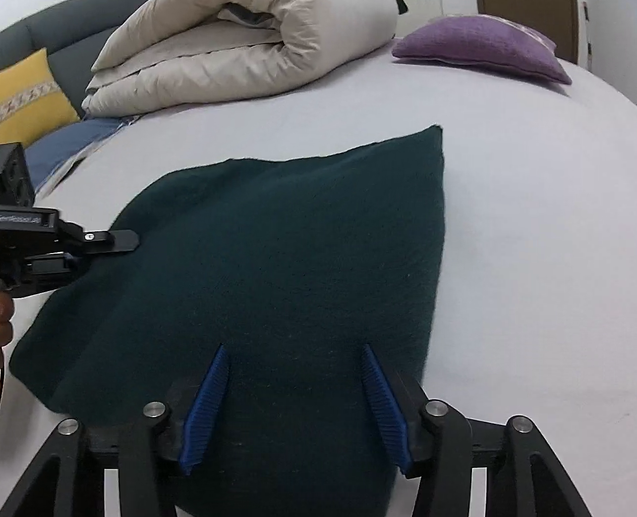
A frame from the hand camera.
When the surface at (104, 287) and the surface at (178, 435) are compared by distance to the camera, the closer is the surface at (178, 435).
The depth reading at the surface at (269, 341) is 12.4 cm.
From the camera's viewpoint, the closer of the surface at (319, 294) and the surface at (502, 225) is the surface at (319, 294).
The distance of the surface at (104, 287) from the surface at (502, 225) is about 30.0 cm.
